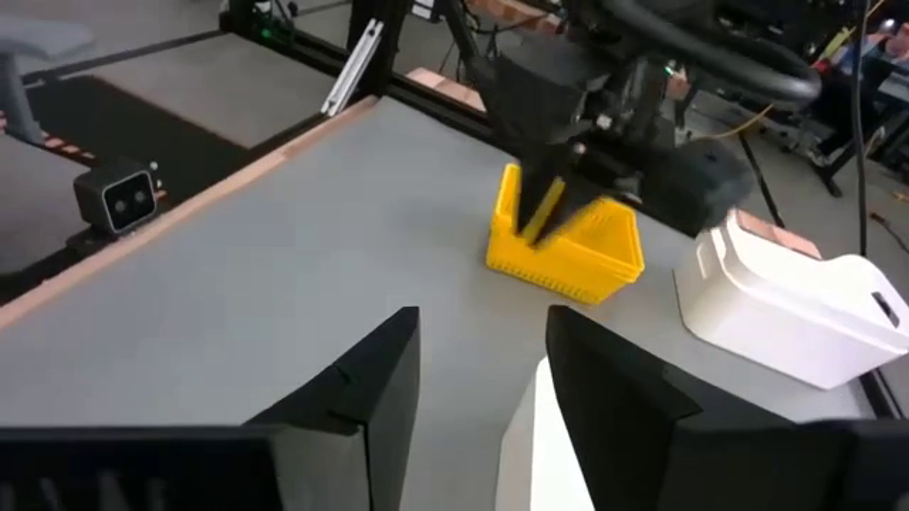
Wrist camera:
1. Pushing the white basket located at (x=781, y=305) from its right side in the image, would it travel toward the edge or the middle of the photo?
the middle
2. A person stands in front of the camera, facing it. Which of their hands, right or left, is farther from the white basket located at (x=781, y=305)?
right
